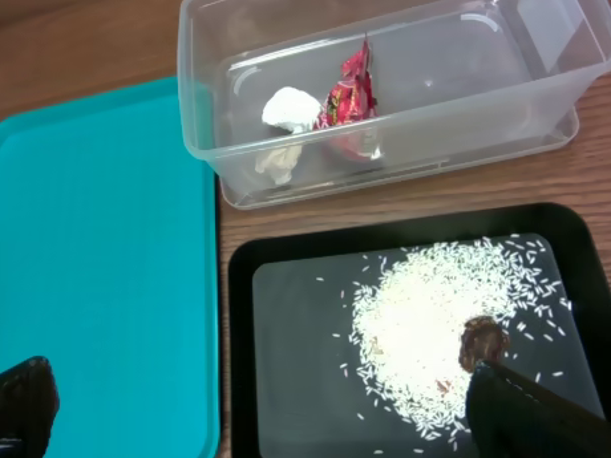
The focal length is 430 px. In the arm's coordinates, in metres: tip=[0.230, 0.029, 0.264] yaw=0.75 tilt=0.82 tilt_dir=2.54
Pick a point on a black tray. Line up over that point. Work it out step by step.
Black tray: at (283, 412)
Spot straight below the gripper: (338, 389)
Gap right in the picture: about -0.045 m
Gap up in the picture: about -0.017 m
Picture right, in the arm's axes = (cos(yaw), sin(yaw)) = (cos(0.75), sin(0.75)) = (0.732, 0.682)
Picture up, in the arm's axes = (-sin(yaw), cos(yaw)) = (-0.682, 0.732)
Move = gap right * picture right + gap up * picture up = -0.045 * (0.732, 0.682) + (-0.017) * (-0.682, 0.732) = (-0.021, -0.043) m
Goal = tip + move = (0.230, 0.029) + (-0.021, -0.043) = (0.209, -0.014) m
Length of the move = sqrt((-0.021)^2 + (-0.043)^2) = 0.048 m
Already lined up (within 0.02 m)? 0.048 >= 0.02, so no
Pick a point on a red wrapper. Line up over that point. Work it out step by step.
Red wrapper: at (349, 94)
Spot straight below the gripper: (338, 389)
Gap right in the picture: about 0.029 m
Gap up in the picture: about 0.254 m
Picture right, in the arm's axes = (cos(yaw), sin(yaw)) = (cos(0.75), sin(0.75)) = (0.732, 0.682)
Picture up, in the arm's axes = (-sin(yaw), cos(yaw)) = (-0.682, 0.732)
Move = gap right * picture right + gap up * picture up = 0.029 * (0.732, 0.682) + 0.254 * (-0.682, 0.732) = (-0.152, 0.206) m
Goal = tip + move = (0.230, 0.029) + (-0.152, 0.206) = (0.078, 0.235) m
Length of the move = sqrt((-0.152)^2 + 0.206^2) = 0.256 m
Already lined up (within 0.02 m)? 0.256 >= 0.02, so no
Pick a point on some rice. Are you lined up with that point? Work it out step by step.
Rice: at (421, 333)
Spot straight below the gripper: (338, 389)
Gap right in the picture: about 0.068 m
Gap up in the picture: about 0.042 m
Picture right, in the arm's axes = (cos(yaw), sin(yaw)) = (cos(0.75), sin(0.75)) = (0.732, 0.682)
Picture up, in the arm's axes = (-sin(yaw), cos(yaw)) = (-0.682, 0.732)
Move = gap right * picture right + gap up * picture up = 0.068 * (0.732, 0.682) + 0.042 * (-0.682, 0.732) = (0.021, 0.077) m
Goal = tip + move = (0.230, 0.029) + (0.021, 0.077) = (0.251, 0.106) m
Length of the move = sqrt(0.021^2 + 0.077^2) = 0.080 m
Lined up (within 0.02 m)? 0.080 >= 0.02, so no
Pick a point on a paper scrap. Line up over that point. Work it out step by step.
Paper scrap: at (290, 109)
Spot straight below the gripper: (338, 389)
Gap right in the picture: about -0.029 m
Gap up in the picture: about 0.251 m
Picture right, in the arm's axes = (cos(yaw), sin(yaw)) = (cos(0.75), sin(0.75)) = (0.732, 0.682)
Picture up, in the arm's axes = (-sin(yaw), cos(yaw)) = (-0.682, 0.732)
Move = gap right * picture right + gap up * picture up = -0.029 * (0.732, 0.682) + 0.251 * (-0.682, 0.732) = (-0.192, 0.164) m
Goal = tip + move = (0.230, 0.029) + (-0.192, 0.164) = (0.038, 0.193) m
Length of the move = sqrt((-0.192)^2 + 0.164^2) = 0.253 m
Already lined up (within 0.02 m)? 0.253 >= 0.02, so no
